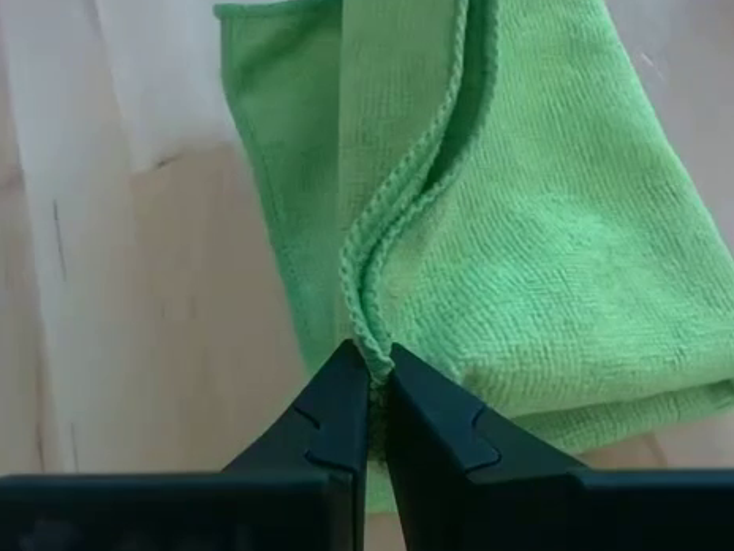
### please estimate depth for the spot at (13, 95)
22 cm

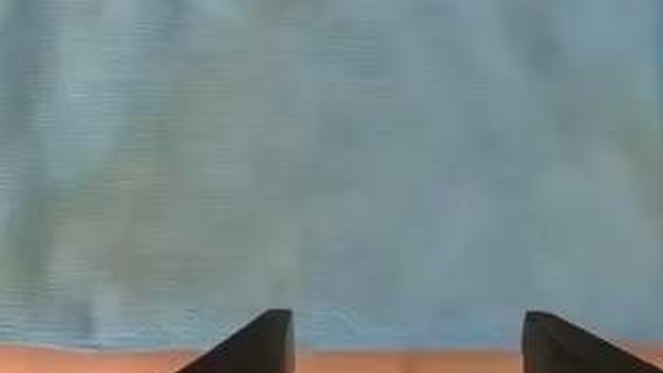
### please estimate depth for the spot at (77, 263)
21 cm

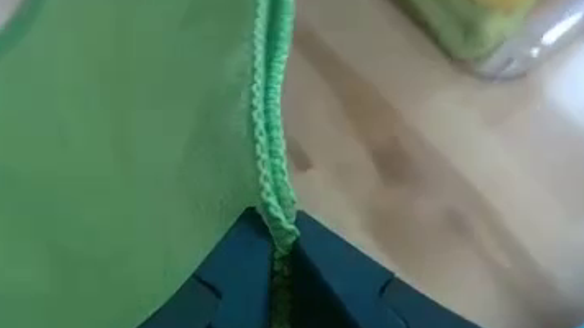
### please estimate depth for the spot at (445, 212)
26 cm

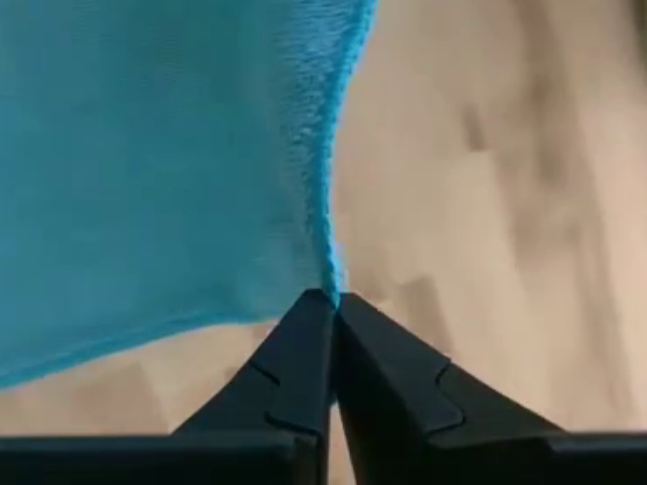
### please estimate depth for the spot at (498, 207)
27 cm

